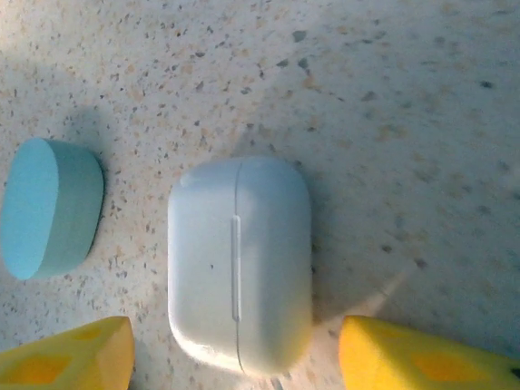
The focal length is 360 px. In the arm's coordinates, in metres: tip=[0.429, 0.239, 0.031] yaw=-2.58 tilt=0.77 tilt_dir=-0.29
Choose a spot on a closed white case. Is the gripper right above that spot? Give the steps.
Closed white case: pixel (239, 263)
Going straight down, the gripper lands at: (236, 335)
Offset right in the picture: about 0.003 m
Offset up in the picture: about 0.019 m
Picture right, in the arm's axes = (cos(yaw), sin(yaw)) = (cos(-2.58), sin(-2.58)) = (-0.846, -0.533)
Picture up, in the arm's axes = (-sin(yaw), cos(yaw)) = (0.533, -0.846)
Move = offset right * picture right + offset up * picture up = 0.003 * (-0.846, -0.533) + 0.019 * (0.533, -0.846) = (0.008, -0.018) m
Goal = tip + move = (0.429, 0.239) + (0.008, -0.018) = (0.437, 0.221) m
Length of the move = sqrt(0.008^2 + (-0.018)^2) = 0.01970 m
Lined up (within 0.02 m)? 0.01970 < 0.02, so yes
